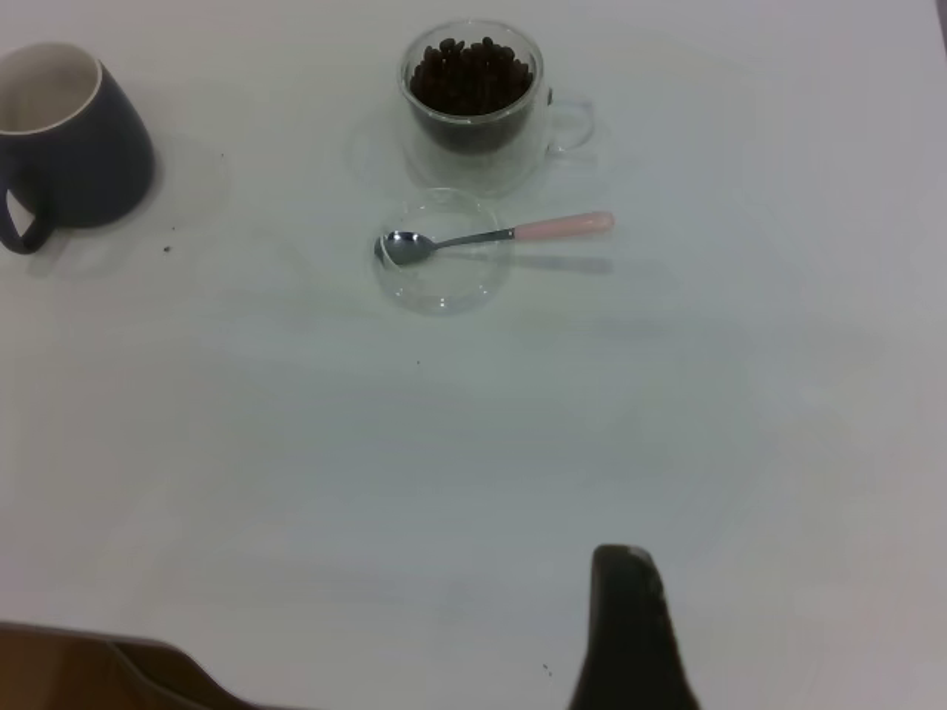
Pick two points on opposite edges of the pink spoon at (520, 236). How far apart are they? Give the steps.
Actual size ≈ 14.9 cm
Edge pixels: (374, 250), (610, 228)
Size in the image = √((610 − 374)² + (250 − 228)²) = 237 px
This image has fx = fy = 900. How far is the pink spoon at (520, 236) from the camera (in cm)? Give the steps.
Distance from the camera = focal length × actual size / size in the image = 900 × 14.9 / 237 = 56.6 cm
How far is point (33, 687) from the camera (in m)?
0.450
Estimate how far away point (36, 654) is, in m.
0.458
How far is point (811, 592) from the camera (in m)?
0.460
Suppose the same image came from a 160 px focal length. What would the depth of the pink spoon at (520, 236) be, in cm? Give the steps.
Distance from the camera = focal length × actual size / size in the image = 160 × 14.9 / 237 = 10.1 cm
